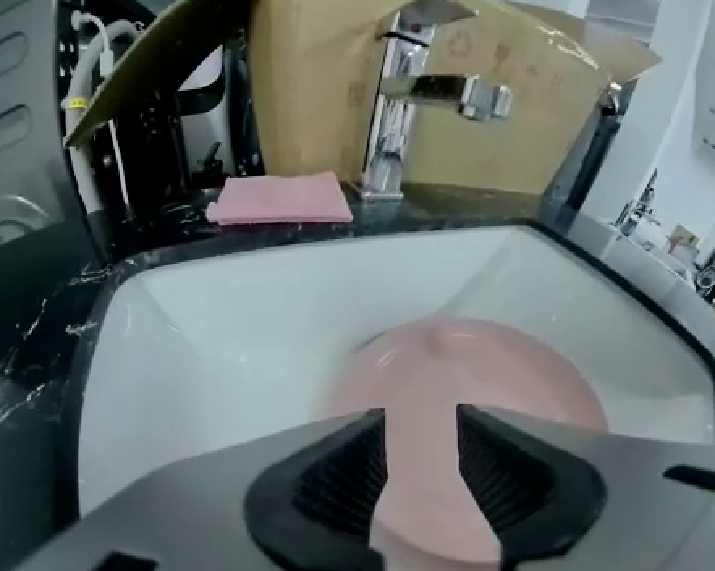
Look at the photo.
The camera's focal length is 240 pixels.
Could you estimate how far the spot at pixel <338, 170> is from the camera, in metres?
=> roughly 0.278 metres
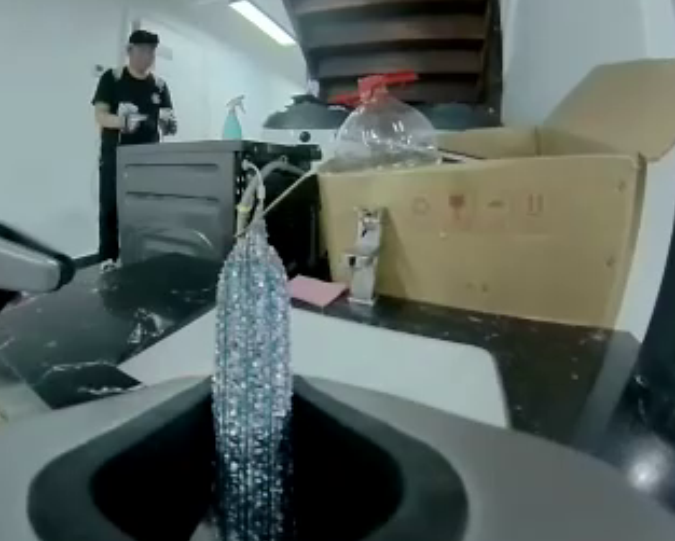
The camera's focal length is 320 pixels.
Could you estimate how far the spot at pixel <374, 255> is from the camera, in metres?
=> roughly 0.559 metres
